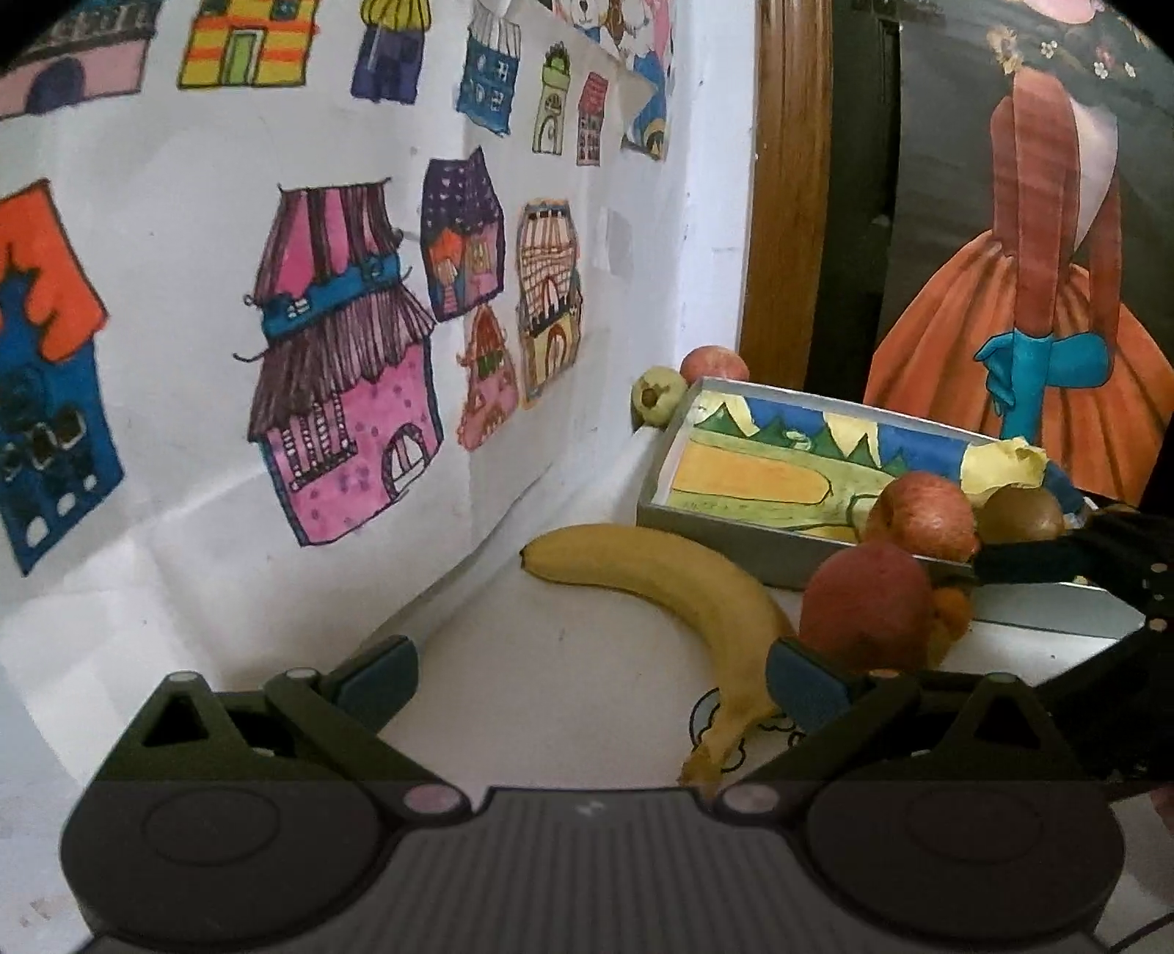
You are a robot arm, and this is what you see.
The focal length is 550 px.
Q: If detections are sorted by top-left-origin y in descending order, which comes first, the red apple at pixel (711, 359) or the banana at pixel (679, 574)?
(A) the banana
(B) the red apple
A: (A) the banana
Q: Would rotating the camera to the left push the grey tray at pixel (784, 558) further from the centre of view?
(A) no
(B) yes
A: (B) yes
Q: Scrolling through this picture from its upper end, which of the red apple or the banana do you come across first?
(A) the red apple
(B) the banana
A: (A) the red apple
